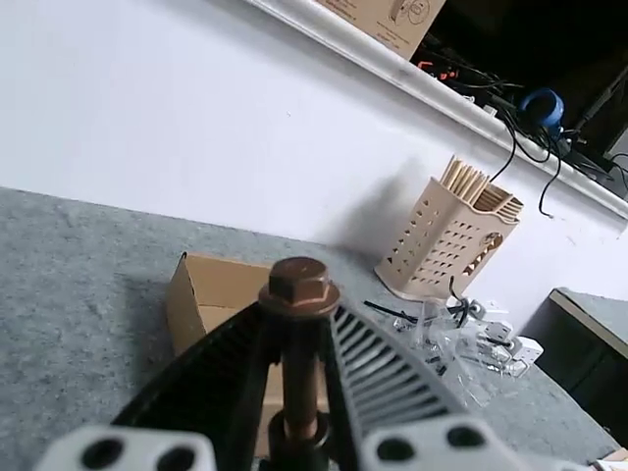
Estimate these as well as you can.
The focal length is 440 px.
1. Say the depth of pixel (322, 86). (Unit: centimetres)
51.4 cm
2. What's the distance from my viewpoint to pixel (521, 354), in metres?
0.550 m
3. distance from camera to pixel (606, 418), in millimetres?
1016 mm
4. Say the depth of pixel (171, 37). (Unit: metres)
0.408 m
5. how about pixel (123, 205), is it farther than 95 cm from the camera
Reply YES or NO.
NO
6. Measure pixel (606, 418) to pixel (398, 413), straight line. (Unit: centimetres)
120.4 cm
